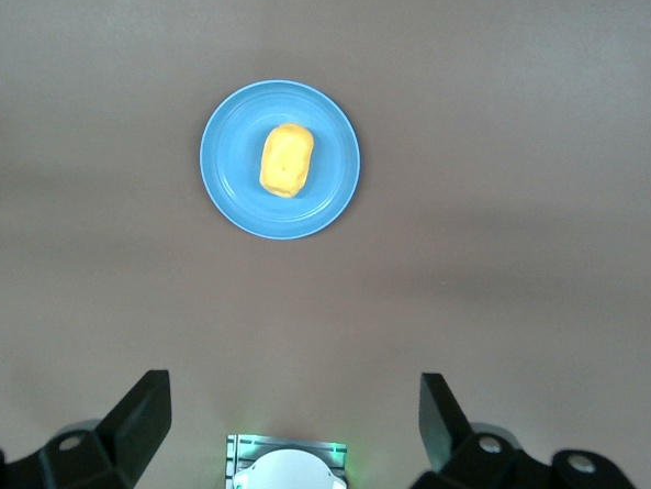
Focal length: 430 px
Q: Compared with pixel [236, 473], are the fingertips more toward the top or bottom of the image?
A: top
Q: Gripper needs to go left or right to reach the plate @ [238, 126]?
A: left
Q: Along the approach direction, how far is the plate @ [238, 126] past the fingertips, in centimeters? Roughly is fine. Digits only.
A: 39
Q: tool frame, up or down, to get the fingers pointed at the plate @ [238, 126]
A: up
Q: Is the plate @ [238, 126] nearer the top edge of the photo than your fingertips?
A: yes
